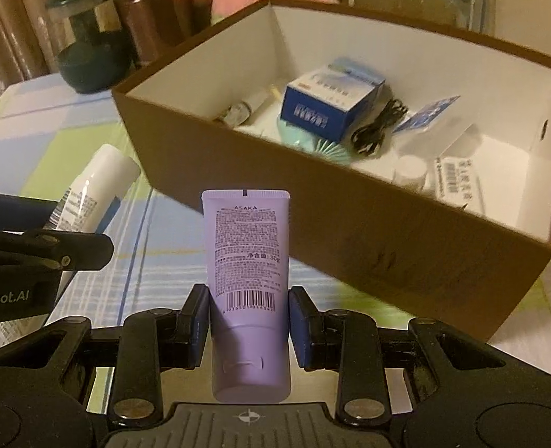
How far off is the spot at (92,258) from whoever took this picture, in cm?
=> 16.5
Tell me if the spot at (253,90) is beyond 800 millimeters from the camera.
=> No
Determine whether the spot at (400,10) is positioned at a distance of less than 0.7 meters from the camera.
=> Yes
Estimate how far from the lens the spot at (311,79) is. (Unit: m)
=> 0.364
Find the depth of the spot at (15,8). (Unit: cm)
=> 114.7
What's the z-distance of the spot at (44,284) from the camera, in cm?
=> 11.4
